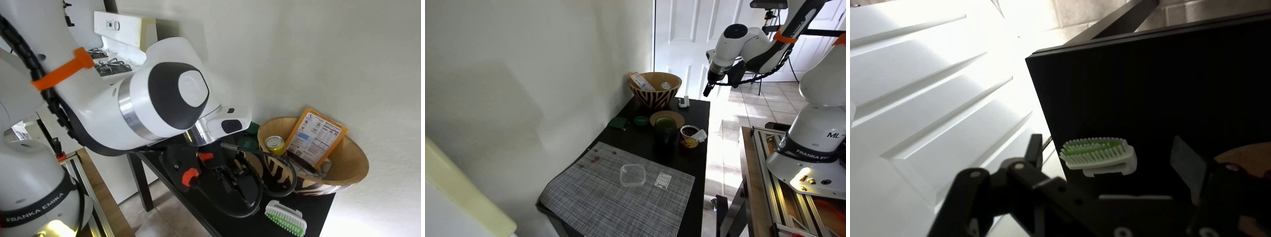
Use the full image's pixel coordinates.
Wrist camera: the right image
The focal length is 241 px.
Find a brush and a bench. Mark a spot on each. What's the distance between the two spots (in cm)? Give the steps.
Brush: at (1098, 158), depth ≈ 32.8 cm
Bench: at (1146, 92), depth ≈ 27.8 cm
Difference across the image ≈ 9.7 cm
Depth difference = 32.8 − 27.8 = 5.0 cm
Straight-line distance = √(difference across the image² + depth difference²) = √(9.7² + 5.0²) = 10.9 cm
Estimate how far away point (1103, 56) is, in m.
0.278
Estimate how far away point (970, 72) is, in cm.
88.6
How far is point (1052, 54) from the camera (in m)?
0.306
